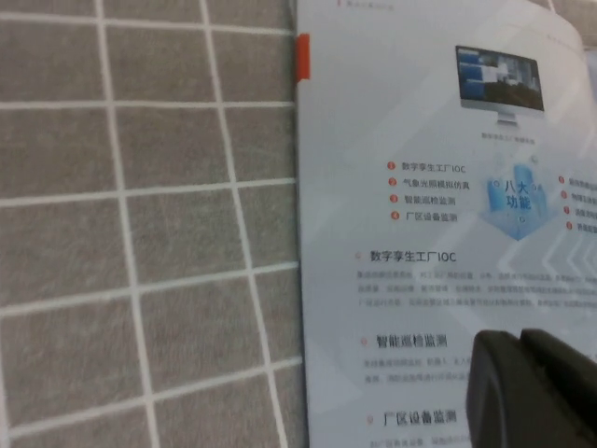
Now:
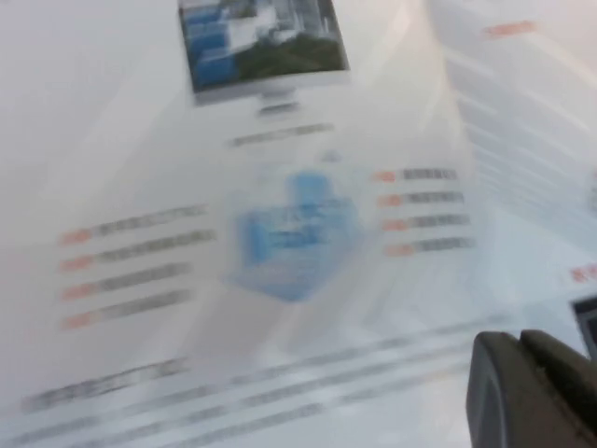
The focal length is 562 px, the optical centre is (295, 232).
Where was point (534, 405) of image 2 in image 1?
on the gripper
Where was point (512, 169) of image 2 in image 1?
out of view
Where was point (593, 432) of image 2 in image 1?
on the gripper
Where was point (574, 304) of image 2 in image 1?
out of view
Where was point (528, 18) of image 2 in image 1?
out of view
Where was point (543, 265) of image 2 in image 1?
out of view
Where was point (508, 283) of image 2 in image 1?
out of view
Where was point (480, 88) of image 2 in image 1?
out of view
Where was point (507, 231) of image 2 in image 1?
out of view
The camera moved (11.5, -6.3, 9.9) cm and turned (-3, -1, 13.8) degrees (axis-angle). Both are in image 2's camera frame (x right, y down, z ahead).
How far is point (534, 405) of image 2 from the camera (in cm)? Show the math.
In image 1: it moves with the camera, so can't triangulate
Estimated depth ≈ 8.2 cm
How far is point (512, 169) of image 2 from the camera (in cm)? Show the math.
In image 1: out of view, so can't triangulate
Estimated depth ≈ 29.0 cm
